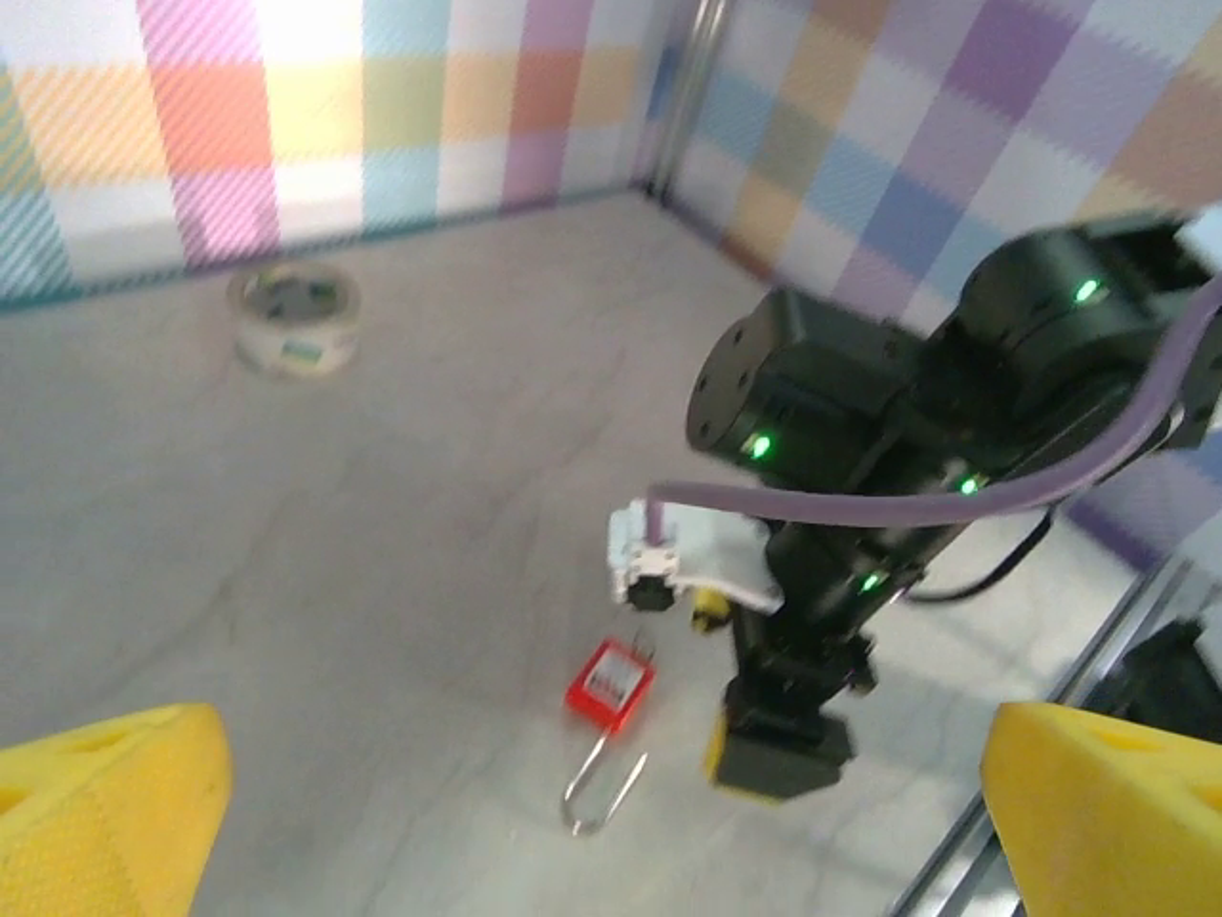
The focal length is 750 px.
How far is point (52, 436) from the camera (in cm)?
51.2
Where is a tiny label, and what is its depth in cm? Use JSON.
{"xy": [613, 679], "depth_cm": 45.9}
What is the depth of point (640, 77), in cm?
89.7
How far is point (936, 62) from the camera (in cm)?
72.6
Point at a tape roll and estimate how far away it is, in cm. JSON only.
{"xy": [294, 306], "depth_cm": 63.1}
